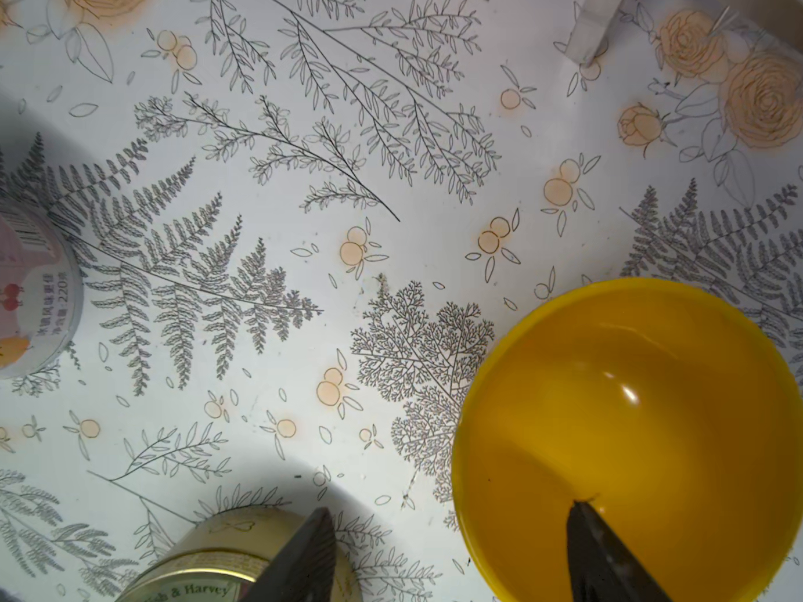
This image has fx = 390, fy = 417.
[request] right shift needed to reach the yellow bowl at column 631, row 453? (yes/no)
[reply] Yes
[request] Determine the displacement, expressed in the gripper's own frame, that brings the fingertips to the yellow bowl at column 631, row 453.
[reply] Right: 0.078 m / down: 0.040 m / forward: 0.061 m
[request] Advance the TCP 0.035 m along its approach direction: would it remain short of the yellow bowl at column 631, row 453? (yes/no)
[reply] Yes
